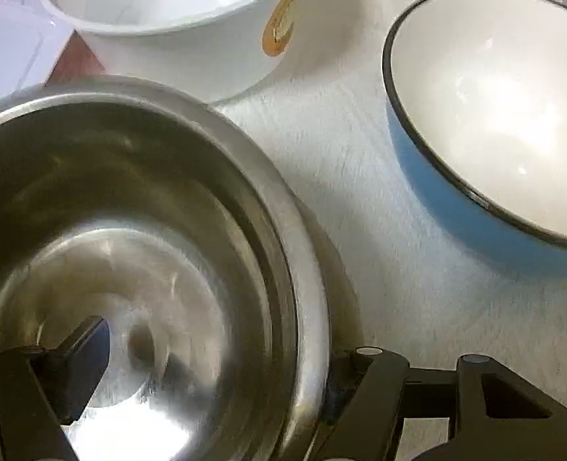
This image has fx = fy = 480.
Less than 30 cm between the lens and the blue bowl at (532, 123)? Yes
